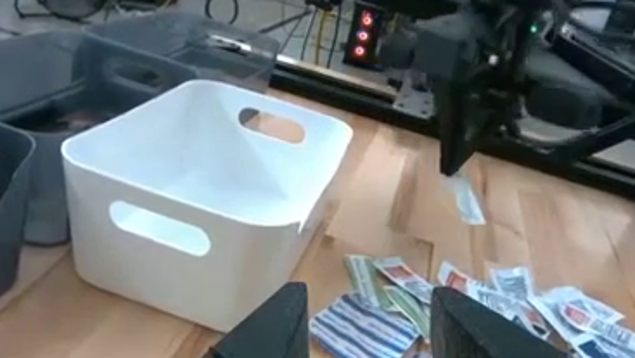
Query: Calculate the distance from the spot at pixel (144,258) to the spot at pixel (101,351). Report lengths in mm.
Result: 56 mm
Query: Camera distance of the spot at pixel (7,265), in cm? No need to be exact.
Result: 32 cm
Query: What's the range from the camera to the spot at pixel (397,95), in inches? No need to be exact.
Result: 31 in
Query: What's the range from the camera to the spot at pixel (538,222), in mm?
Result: 575 mm
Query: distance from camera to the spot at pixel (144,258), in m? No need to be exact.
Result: 0.32 m
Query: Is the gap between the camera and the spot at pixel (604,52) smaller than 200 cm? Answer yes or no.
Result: yes
